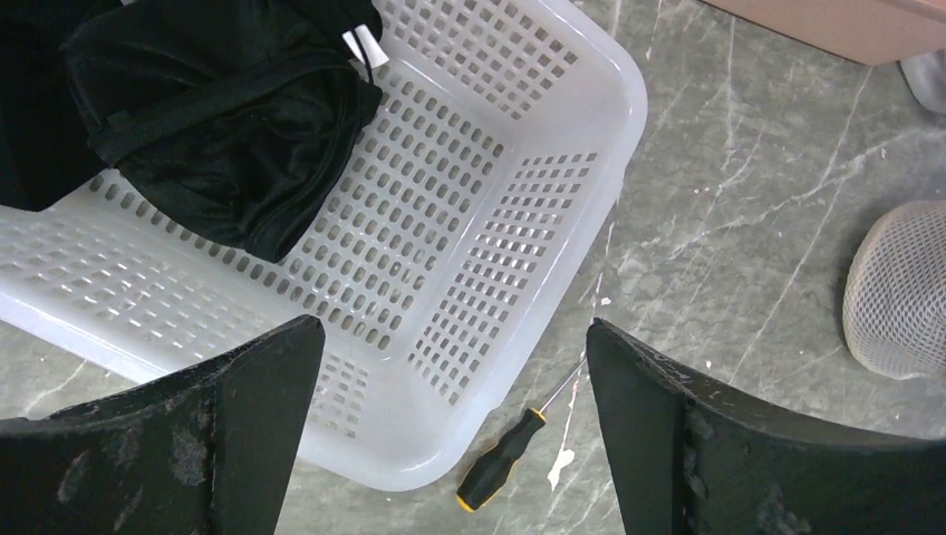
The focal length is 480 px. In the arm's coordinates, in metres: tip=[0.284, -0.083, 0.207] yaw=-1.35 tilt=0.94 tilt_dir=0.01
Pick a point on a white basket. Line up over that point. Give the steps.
White basket: pixel (432, 264)
Going straight down, the gripper lands at: (388, 301)
Gap right in the image ~ 0.029 m
Gap up in the image ~ 0.026 m
Image right, in the arm's axes = (cos(yaw), sin(yaw)) = (cos(-1.35), sin(-1.35)) = (0.219, -0.976)
Image up, in the arm's axes = (-sin(yaw), cos(yaw)) = (0.976, 0.219)
Move = gap right * image right + gap up * image up = 0.029 * (0.219, -0.976) + 0.026 * (0.976, 0.219) = (0.032, -0.023) m
Target = tip + move = (0.284, -0.083) + (0.032, -0.023) = (0.316, -0.106) m
Length of the move = sqrt(0.032**2 + (-0.023)**2) = 0.039 m
Lined up to begin with (within 0.02 m)? 0.039 >= 0.02, so no
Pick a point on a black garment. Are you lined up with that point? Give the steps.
Black garment: pixel (228, 103)
Going straight down, the gripper lands at: (388, 301)
Gap right in the image ~ -0.096 m
Gap up in the image ~ 0.113 m
Image right, in the arm's axes = (cos(yaw), sin(yaw)) = (cos(-1.35), sin(-1.35)) = (0.219, -0.976)
Image up, in the arm's axes = (-sin(yaw), cos(yaw)) = (0.976, 0.219)
Move = gap right * image right + gap up * image up = -0.096 * (0.219, -0.976) + 0.113 * (0.976, 0.219) = (0.089, 0.118) m
Target = tip + move = (0.284, -0.083) + (0.089, 0.118) = (0.373, 0.035) m
Length of the move = sqrt(0.089**2 + 0.118**2) = 0.148 m
Lined up (within 0.02 m)? 0.148 >= 0.02, so no
